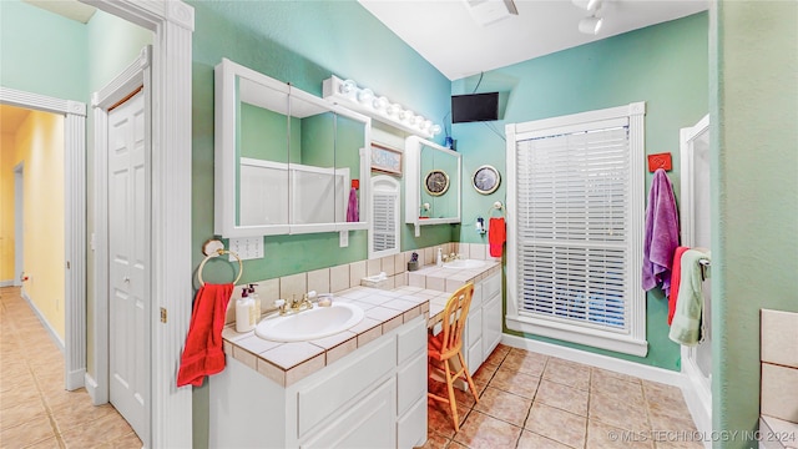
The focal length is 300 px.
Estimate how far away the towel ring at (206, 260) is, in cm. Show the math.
Edge pixels: (197, 270), (243, 270)
Actual size ~ 20.8 cm
Size in the image = 243 - 197 = 46 px
Depth = focal length * actual size / size in the image = 300 * 20.8 / 46 = 135.7 cm
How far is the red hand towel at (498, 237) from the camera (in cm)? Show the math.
Edge pixels: (497, 217), (497, 258)
Actual size ~ 40.1 cm
Size in the image = 258 - 217 = 41 px
Depth = focal length * actual size / size in the image = 300 * 40.1 / 41 = 293.4 cm
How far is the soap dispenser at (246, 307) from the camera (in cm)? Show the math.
Edge pixels: (244, 287), (245, 332)
Actual size ~ 19.6 cm
Size in the image = sqrt((245 - 244)**2 + (332 - 287)**2) = 45 px
Depth = focal length * actual size / size in the image = 300 * 19.6 / 45 = 130.7 cm
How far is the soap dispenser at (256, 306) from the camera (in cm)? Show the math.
Edge pixels: (252, 283), (259, 322)
Actual size ~ 17.9 cm
Size in the image = sqrt((259 - 252)**2 + (322 - 283)**2) = 40 px
Depth = focal length * actual size / size in the image = 300 * 17.9 / 40 = 134.2 cm
